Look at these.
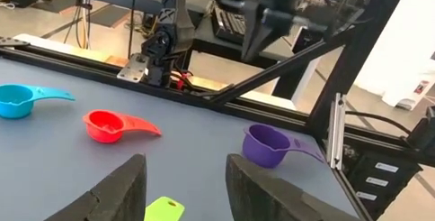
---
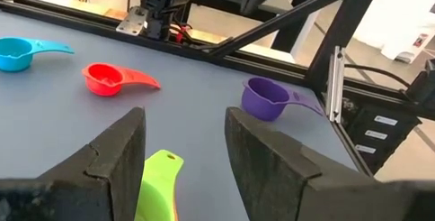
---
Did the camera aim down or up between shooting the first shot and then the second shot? down
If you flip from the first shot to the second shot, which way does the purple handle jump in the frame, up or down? up
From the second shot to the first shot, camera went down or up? up
